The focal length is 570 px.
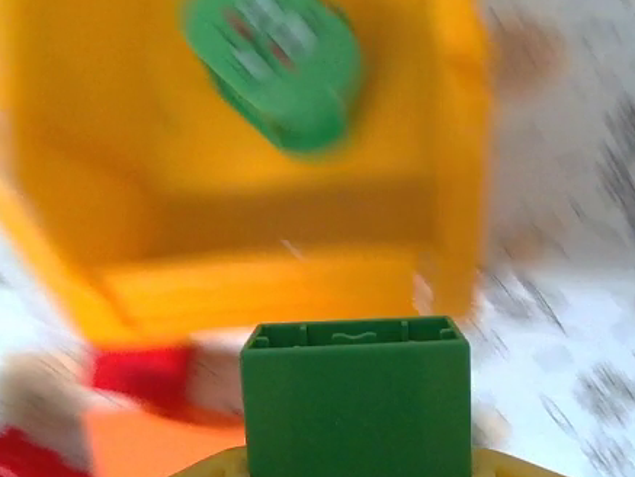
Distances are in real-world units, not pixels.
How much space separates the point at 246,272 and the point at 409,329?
8.4 centimetres

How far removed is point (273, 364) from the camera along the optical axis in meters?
0.07

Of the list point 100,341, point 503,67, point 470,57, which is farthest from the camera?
point 503,67

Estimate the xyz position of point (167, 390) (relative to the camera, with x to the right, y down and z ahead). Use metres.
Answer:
(-0.049, 0.050, 0.188)

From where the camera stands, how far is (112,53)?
182 mm

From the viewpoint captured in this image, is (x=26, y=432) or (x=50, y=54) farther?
(x=26, y=432)

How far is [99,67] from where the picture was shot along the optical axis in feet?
0.57

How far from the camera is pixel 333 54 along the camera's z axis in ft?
0.56

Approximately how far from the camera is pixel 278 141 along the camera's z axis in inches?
7.64

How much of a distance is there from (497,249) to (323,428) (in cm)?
13.4

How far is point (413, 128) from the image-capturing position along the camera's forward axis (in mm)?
199

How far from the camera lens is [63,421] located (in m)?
0.21

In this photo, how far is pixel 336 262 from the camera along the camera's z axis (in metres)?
0.15

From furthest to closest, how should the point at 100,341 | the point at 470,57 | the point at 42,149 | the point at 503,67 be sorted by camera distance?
1. the point at 503,67
2. the point at 100,341
3. the point at 42,149
4. the point at 470,57

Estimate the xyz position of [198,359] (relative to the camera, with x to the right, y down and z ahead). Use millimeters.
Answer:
(-42, 43, 203)

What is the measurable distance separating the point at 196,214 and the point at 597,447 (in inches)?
6.20

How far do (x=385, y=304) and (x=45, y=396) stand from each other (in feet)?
0.45

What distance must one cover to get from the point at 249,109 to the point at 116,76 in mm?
42

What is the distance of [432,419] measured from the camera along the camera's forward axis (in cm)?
7.1

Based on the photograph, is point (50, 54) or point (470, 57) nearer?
point (470, 57)

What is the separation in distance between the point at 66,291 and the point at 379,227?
10.0cm

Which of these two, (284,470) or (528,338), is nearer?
(284,470)

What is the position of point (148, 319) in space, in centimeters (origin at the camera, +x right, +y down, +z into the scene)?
(-4.9, 2.4, 16.9)
